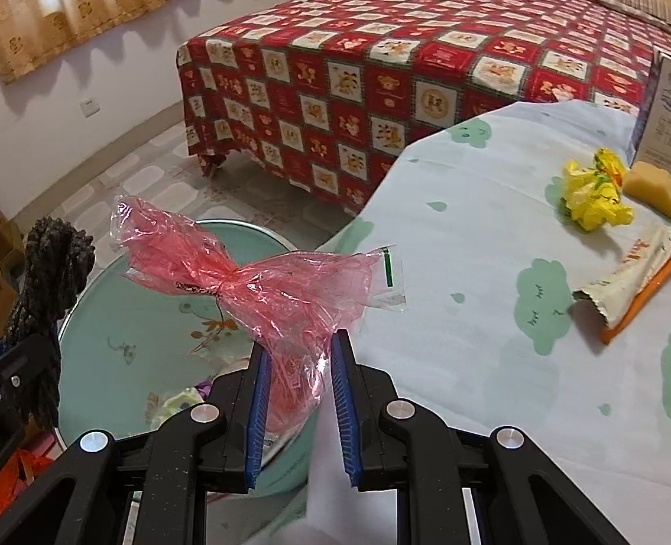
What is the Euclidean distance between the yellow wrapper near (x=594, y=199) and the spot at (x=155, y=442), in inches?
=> 11.2
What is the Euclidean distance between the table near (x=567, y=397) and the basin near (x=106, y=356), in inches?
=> 13.8
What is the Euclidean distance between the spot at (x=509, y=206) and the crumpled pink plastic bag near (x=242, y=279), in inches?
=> 8.4
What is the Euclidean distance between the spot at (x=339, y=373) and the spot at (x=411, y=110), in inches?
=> 23.5
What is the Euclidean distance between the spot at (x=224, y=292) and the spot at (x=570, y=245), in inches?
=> 9.3
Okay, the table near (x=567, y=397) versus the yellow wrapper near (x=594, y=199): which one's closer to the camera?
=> table
